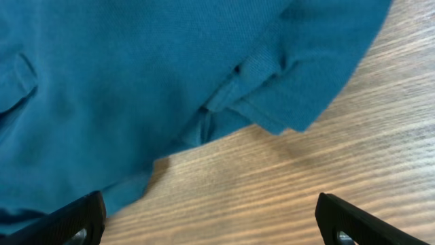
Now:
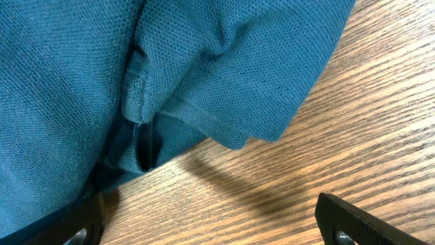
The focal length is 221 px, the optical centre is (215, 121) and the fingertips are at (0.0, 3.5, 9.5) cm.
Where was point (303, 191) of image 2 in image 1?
[310, 169]
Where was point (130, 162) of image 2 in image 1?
[194, 137]
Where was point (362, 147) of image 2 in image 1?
[353, 143]
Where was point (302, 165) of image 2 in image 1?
[312, 151]
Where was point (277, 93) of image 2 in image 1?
[310, 103]
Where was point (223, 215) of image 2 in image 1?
[251, 182]
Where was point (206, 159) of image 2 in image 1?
[245, 141]
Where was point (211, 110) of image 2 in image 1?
[265, 109]
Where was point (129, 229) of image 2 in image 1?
[172, 189]
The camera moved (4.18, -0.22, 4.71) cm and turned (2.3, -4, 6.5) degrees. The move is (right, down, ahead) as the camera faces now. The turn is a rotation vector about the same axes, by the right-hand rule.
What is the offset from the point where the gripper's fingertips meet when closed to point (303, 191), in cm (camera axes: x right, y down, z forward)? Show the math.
Same point in image 1: (310, 169)
Lens distortion: small
Corrected for the turn = (310, 169) rotated by (-2.3, 4, -6.5) degrees = (335, 168)
Parallax in x = 335 - 303 = 32 px
Pixels from centre = 335 - 215 = 120 px
Depth = (focal length · move right - pixels from centre · move ahead) / parallax = (221 · 4.18 - 120 · 4.71) / 32 = (923.78 - 565.2) / 32 = 358.58 / 32 = 11.2 cm
Right of the camera = (x - centre x) · depth / focal length = (303 - 215) · 11.2 / 221 = 4.5 cm
Down from the camera = (y - centre y) · depth / focal length = (191 - 121) · 11.2 / 221 = 3.5 cm
Offset = (right, down, depth) - fingertips = (4.5, 3.5, 11.2) - (0.0, 3.5, 9.5) = (4.5, 0.0, 1.7) cm
Between the fingers? no
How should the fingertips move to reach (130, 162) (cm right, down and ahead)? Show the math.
Same point in image 1: (194, 137)
Lens distortion: small
Corrected for the turn = (194, 137) rotated by (-2.3, 4, -6.5) degrees = (212, 147)
Parallax in x = 212 - 130 = 82 px
Pixels from centre = 212 - 215 = -3 px
Depth = (focal length · move right - pixels from centre · move ahead) / parallax = (221 · 4.18 - (-3) · 4.71) / 82 = (923.78 - (-14.13)) / 82 = 937.91 / 82 = 11.4 cm
Right of the camera = (x - centre x) · depth / focal length = (130 - 215) · 11.4 / 221 = -4.4 cm
Down from the camera = (y - centre y) · depth / focal length = (162 - 121) · 11.4 / 221 = 2.1 cm
Offset = (right, down, depth) - fingertips = (-4.4, 2.1, 11.4) - (0.0, 3.5, 9.5) = (-4.4, -1.4, 1.9) cm
Between the fingers? no
